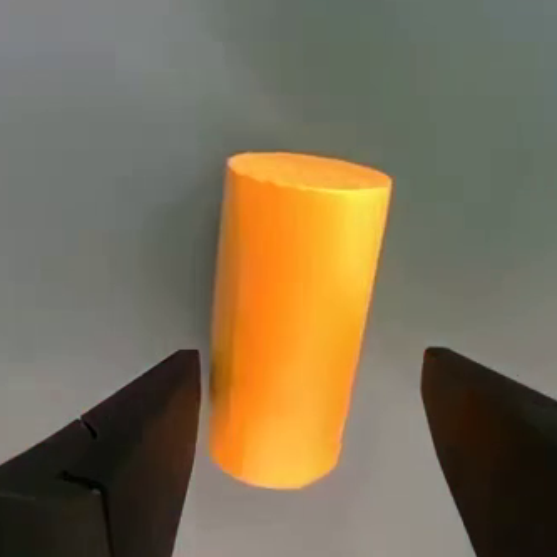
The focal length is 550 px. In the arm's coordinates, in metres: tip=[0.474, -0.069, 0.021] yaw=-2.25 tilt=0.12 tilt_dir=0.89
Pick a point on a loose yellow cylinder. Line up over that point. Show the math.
Loose yellow cylinder: pixel (298, 315)
Spot straight below the gripper: (325, 381)
Offset right in the image ≈ -0.004 m
Offset up in the image ≈ 0.018 m
Image right, in the arm's axes = (cos(yaw), sin(yaw)) = (cos(-2.25), sin(-2.25)) = (-0.628, -0.778)
Image up, in the arm's axes = (-sin(yaw), cos(yaw)) = (0.778, -0.628)
Move = offset right × image right + offset up × image up = -0.004 × (-0.628, -0.778) + 0.018 × (0.778, -0.628) = (0.017, -0.008) m
Goal = tip + move = (0.474, -0.069) + (0.017, -0.008) = (0.491, -0.077) m
Distance to move = √(0.017² + (-0.008)²) = 0.019 m
Lined up before the move (within 0.02 m)? 0.019 < 0.02, so yes
